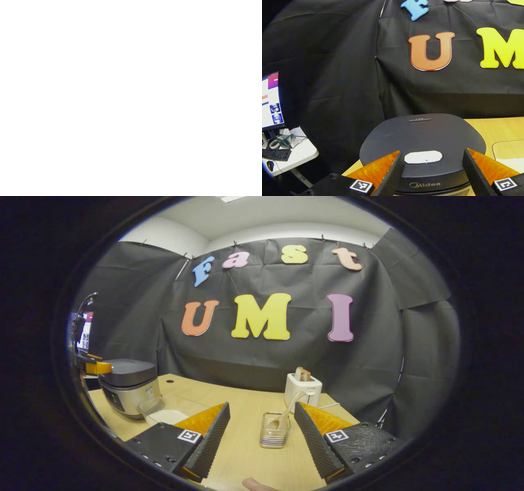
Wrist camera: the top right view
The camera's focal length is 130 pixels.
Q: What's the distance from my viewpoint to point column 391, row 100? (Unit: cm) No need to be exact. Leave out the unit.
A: 91
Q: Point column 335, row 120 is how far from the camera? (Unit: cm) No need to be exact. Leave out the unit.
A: 78
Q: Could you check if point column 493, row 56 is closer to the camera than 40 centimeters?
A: no
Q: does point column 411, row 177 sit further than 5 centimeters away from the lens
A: yes
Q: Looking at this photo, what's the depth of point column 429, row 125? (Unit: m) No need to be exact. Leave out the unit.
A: 0.23
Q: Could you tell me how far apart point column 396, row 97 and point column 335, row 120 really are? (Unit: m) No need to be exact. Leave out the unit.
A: 0.47
